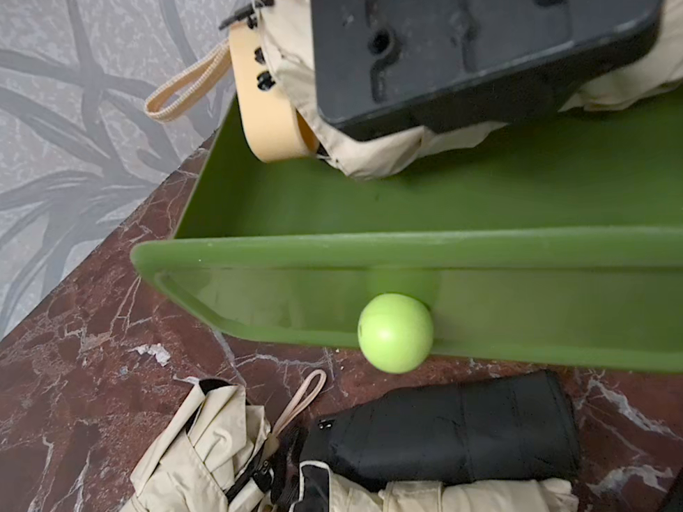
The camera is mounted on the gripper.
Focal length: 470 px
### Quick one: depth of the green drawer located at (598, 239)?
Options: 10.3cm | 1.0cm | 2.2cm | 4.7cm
10.3cm

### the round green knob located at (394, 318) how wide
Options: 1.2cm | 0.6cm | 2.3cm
2.3cm

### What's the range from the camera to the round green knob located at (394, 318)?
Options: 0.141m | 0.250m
0.141m

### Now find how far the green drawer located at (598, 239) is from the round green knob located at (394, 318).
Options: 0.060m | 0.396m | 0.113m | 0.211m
0.060m

